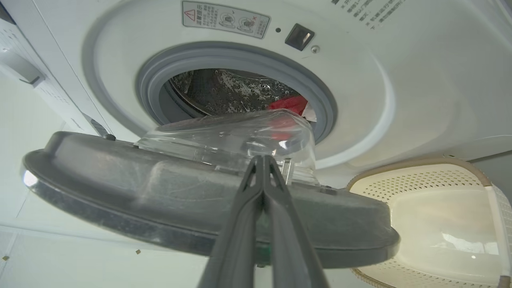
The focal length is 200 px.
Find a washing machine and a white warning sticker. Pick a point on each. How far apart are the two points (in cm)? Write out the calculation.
Washing machine: pixel (395, 65), depth ~ 16.5 cm
White warning sticker: pixel (205, 15), depth ~ 17.6 cm
Offset in the image plane ~ 17.5 cm
Depth offset = 17.6 - 16.5 = 1.1 cm
Total distance = sqrt(offset in the image plane**2 + depth offset**2) = sqrt(17.5**2 + 1.1**2) = 17.5 cm
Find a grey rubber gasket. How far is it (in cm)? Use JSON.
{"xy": [200, 55], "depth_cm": 21.7}
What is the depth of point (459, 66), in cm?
15.1
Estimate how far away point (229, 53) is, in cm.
20.7
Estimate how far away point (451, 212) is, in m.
0.350
